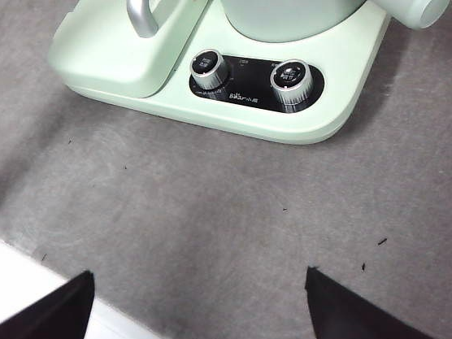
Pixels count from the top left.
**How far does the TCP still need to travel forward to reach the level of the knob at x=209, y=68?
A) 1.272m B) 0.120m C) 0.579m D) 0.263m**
D

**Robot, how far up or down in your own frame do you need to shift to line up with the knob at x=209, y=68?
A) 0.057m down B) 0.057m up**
B

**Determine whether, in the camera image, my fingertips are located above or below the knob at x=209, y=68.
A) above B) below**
B

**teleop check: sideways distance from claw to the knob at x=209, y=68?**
0.010m to the right.

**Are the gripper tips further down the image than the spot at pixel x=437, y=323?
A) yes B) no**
B

